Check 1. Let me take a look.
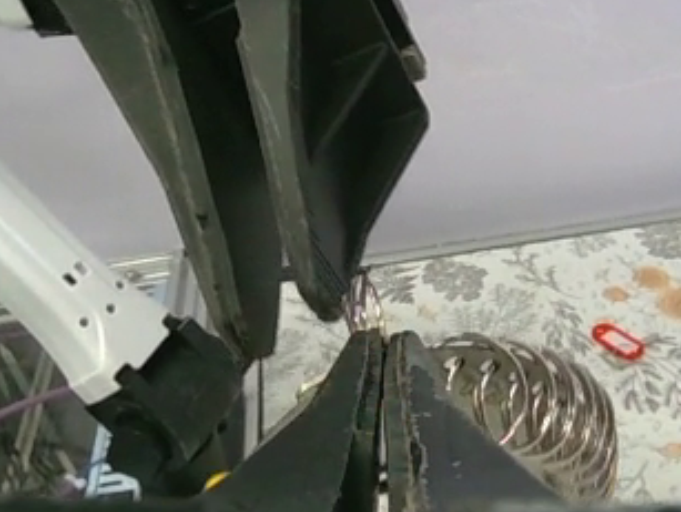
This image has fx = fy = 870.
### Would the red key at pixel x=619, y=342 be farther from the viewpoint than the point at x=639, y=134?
no

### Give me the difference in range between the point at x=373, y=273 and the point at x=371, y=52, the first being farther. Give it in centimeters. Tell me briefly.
Something like 59.5 cm.

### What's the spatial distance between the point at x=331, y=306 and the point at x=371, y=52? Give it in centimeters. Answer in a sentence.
They're about 7.4 cm apart.

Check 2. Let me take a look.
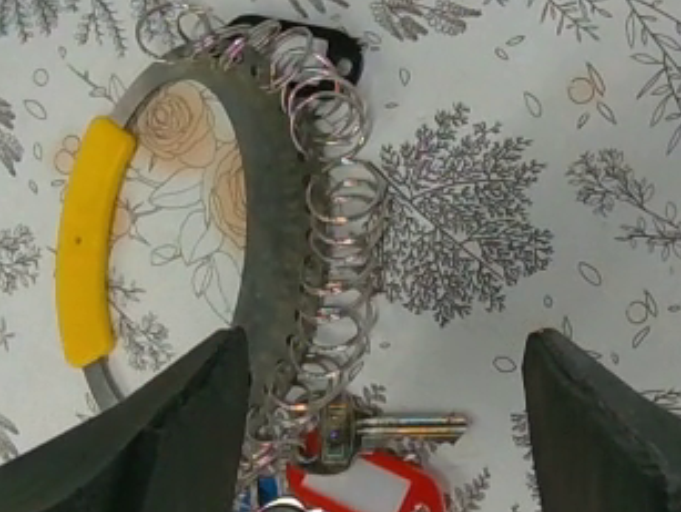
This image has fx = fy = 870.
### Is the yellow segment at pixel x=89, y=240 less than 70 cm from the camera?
yes

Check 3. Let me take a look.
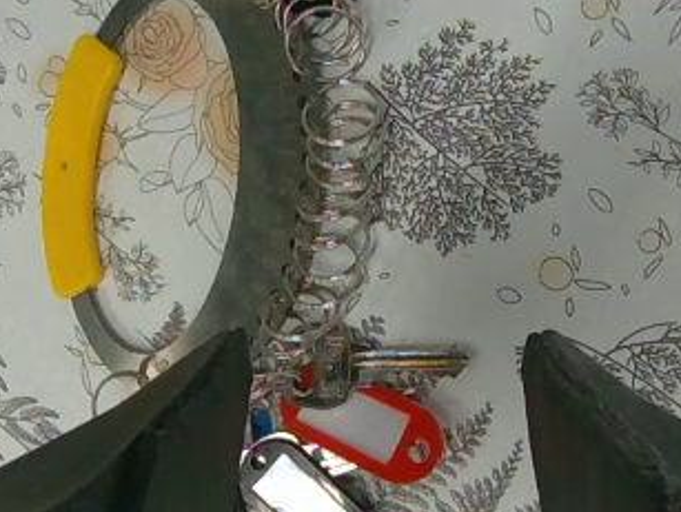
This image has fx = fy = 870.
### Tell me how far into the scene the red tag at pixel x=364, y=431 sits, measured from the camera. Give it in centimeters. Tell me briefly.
24.0 cm or so.

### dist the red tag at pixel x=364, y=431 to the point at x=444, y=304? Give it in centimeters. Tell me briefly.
4.1 cm or so.

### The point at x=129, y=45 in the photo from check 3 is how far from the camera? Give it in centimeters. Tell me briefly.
Close to 27.5 cm.

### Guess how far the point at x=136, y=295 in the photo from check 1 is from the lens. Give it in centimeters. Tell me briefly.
54.5 cm, roughly.

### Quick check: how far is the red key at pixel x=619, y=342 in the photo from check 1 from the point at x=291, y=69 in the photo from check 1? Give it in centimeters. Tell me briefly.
Best guess: 57.1 cm.

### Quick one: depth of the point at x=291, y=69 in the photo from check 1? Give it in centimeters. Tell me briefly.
About 18.5 cm from the camera.

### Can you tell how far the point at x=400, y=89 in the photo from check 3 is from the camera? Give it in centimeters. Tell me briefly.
About 24.5 cm from the camera.

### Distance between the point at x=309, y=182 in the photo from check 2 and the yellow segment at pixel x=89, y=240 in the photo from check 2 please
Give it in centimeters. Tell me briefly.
Estimated: 7.8 cm.

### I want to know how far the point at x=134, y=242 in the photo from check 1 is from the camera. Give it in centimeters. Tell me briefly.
Approximately 87.9 cm.

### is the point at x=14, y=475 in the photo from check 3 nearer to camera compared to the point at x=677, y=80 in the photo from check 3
yes

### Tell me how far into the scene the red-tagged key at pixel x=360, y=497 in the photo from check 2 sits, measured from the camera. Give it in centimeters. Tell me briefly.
25.0 cm from the camera.

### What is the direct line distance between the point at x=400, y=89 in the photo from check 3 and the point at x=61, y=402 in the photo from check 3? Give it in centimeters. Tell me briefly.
About 14.5 cm apart.

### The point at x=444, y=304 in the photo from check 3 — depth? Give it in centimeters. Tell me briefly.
About 24.0 cm from the camera.

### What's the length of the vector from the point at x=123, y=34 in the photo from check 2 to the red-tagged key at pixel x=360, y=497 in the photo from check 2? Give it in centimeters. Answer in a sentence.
It's about 17.0 cm.

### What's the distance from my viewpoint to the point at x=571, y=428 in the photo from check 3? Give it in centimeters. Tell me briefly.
Approximately 11.2 cm.

